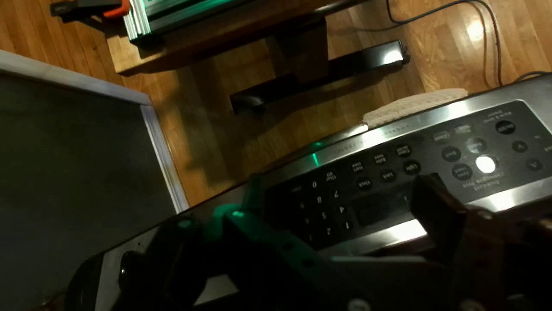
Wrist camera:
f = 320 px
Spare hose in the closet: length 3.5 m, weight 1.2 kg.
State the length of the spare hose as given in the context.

3.5 m

What's the camera's distance to the panel located at (379, 211)? A rough figure will do.

32 centimeters

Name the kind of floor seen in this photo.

Wooden floor

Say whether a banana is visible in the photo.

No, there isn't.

Which would the camera see as farther away: the spot at (321, 67) or the spot at (479, 105)?

the spot at (321, 67)

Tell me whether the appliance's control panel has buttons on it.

Yes, the control panel has several buttons.

